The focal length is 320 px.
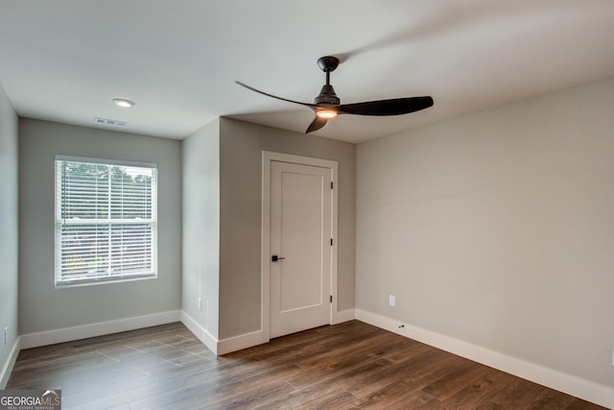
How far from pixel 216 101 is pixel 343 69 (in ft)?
4.18

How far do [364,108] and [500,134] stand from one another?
67.6 inches

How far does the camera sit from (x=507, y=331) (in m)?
2.94

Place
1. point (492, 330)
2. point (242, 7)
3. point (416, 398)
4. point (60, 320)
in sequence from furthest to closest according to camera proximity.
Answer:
1. point (60, 320)
2. point (492, 330)
3. point (416, 398)
4. point (242, 7)

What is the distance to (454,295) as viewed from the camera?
133 inches

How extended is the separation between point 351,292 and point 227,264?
194cm

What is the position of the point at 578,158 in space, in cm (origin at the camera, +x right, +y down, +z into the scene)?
(217, -37, 257)

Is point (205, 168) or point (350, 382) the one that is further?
point (205, 168)

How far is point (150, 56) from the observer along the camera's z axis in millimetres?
2121

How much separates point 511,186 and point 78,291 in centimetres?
474

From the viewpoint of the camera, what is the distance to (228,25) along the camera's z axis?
177cm

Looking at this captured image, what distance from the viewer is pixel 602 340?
2.42 metres

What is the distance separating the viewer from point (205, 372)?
9.61ft

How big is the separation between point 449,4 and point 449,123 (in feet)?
6.66

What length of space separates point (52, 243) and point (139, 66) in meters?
2.53

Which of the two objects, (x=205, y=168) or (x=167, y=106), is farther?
(x=205, y=168)

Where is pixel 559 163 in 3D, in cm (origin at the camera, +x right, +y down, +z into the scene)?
(210, -34, 266)

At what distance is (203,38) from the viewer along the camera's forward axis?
1910mm

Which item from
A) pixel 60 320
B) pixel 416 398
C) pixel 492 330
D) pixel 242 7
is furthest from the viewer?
pixel 60 320

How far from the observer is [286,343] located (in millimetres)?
3611

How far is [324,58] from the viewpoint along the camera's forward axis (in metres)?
2.10

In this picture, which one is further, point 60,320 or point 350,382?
point 60,320

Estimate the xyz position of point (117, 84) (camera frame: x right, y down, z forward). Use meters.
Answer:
(-1.52, -0.97, 2.57)
